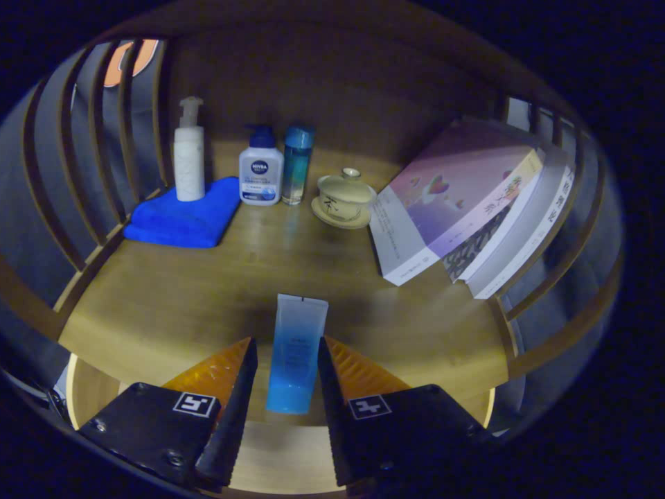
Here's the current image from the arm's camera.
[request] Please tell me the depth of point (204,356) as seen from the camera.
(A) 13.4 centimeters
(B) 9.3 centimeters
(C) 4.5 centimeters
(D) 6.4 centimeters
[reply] A
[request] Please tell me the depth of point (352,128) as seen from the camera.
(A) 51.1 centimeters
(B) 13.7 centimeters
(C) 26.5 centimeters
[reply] C
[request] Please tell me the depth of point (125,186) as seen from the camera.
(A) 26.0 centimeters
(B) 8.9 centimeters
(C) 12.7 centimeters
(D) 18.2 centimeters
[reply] D
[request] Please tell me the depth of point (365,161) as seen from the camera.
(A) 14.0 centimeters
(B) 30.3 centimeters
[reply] B
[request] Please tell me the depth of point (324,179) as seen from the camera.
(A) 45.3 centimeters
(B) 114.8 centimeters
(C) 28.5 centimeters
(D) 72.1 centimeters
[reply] C
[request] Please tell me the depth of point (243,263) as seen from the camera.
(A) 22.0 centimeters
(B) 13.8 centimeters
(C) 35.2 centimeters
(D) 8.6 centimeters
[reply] A
